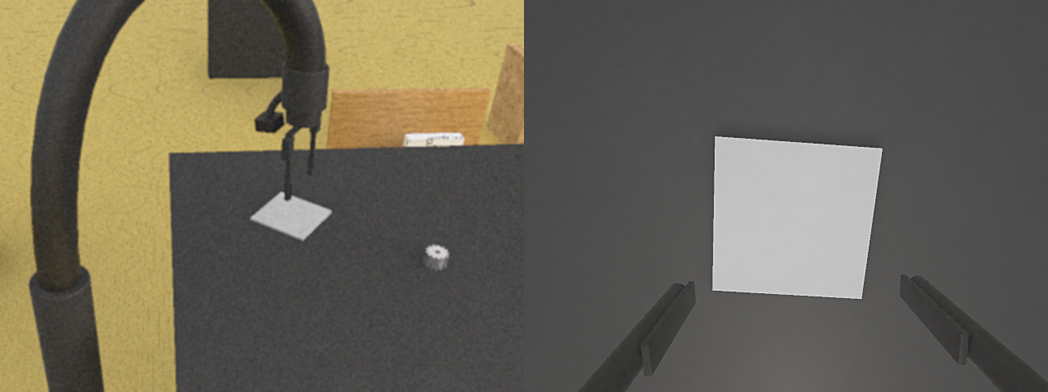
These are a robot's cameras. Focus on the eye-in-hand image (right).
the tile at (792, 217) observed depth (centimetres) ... 16.6
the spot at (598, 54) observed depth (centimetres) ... 15.0
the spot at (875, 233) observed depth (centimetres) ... 17.3
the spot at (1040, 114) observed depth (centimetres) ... 15.9
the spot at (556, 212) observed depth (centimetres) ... 16.8
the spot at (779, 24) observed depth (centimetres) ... 14.8
